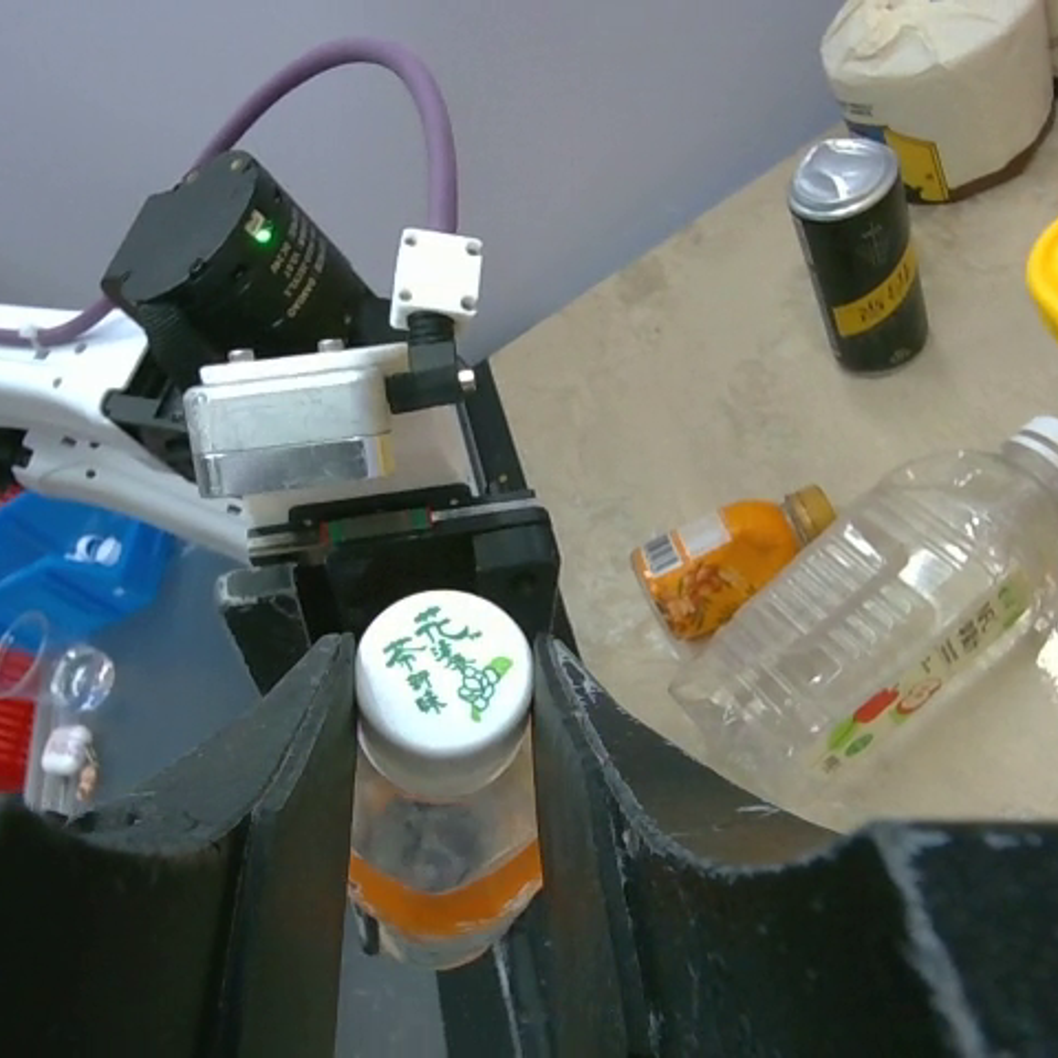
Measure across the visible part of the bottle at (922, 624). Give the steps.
True size ≈ 10.2 cm
Opposite edges: (836, 523), (969, 680)
Size in the image = √((969 - 836)² + (680 - 523)²) = 206 px
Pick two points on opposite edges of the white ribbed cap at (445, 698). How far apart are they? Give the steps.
True size ≈ 3.3 cm
Opposite edges: (445, 591), (445, 799)
Size in the image = 799 - 591 = 208 px
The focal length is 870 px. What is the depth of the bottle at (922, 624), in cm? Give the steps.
Distance = focal length · true size / size in the image = 870 · 10.2 / 206 = 43.1 cm
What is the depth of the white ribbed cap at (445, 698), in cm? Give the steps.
Distance = focal length · true size / size in the image = 870 · 3.3 / 208 = 13.8 cm
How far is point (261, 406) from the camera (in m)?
0.177
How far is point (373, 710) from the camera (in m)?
0.122
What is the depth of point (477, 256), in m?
0.187
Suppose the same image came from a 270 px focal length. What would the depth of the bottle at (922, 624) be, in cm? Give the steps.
Distance = focal length · true size / size in the image = 270 · 10.2 / 206 = 13.4 cm
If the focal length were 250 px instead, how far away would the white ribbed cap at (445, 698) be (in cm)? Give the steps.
Distance = focal length · true size / size in the image = 250 · 3.3 / 208 = 4.0 cm
